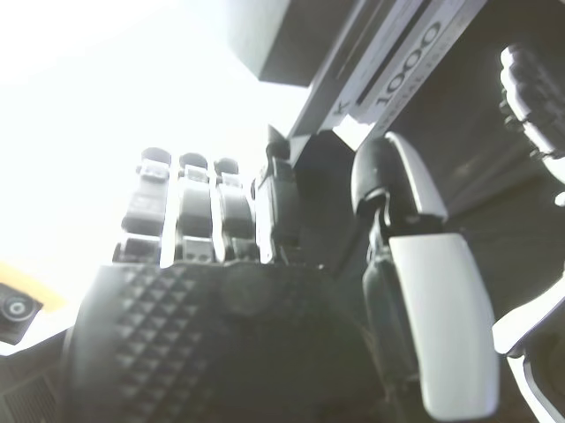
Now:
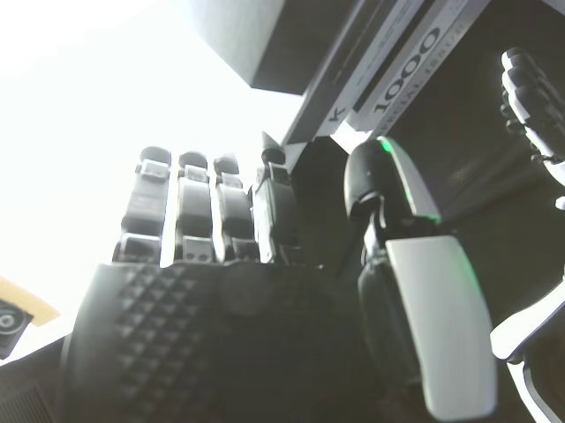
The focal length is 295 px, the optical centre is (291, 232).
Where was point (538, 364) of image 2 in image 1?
[538, 358]
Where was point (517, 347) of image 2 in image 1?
[518, 341]
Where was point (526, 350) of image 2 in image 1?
[527, 344]
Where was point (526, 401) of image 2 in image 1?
[525, 394]
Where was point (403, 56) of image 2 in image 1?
[405, 50]
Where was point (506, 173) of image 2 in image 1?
[508, 168]
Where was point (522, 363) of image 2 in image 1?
[522, 357]
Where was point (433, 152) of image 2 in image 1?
[435, 148]
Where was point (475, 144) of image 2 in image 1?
[477, 140]
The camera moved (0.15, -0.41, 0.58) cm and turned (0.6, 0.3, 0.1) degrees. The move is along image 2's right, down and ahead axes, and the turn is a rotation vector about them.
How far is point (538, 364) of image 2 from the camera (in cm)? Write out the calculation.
Same point in image 1: (538, 358)
Lens distortion: too large to triangulate
Estimated depth ≈ 55.9 cm
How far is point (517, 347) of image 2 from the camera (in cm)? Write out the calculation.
Same point in image 1: (518, 341)
Lens distortion: too large to triangulate
Estimated depth ≈ 56.3 cm
